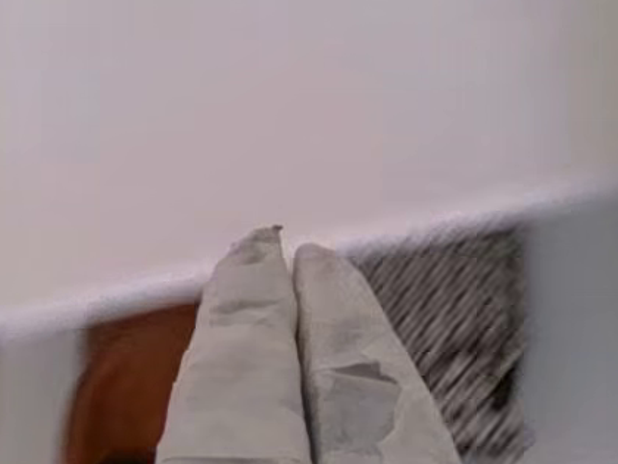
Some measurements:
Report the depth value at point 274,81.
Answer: 41.3 centimeters
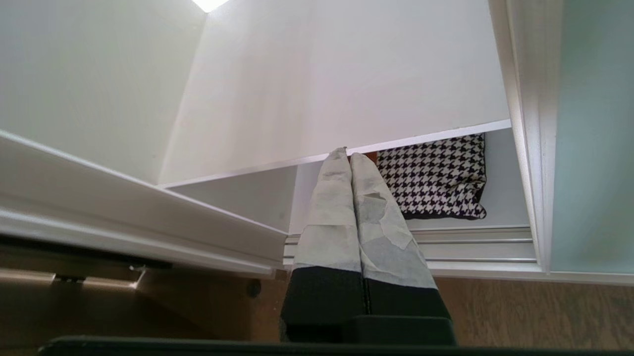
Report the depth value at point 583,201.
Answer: 29.4 centimeters
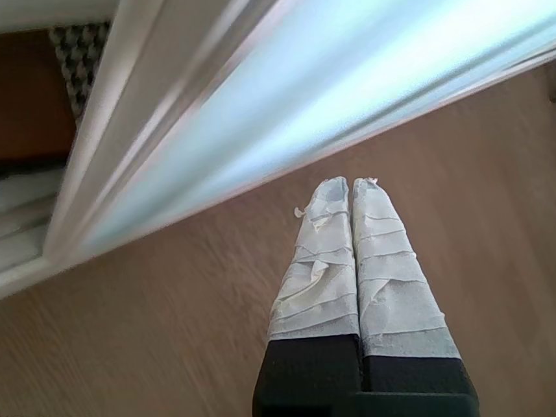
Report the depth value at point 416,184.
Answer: 119.9 centimeters
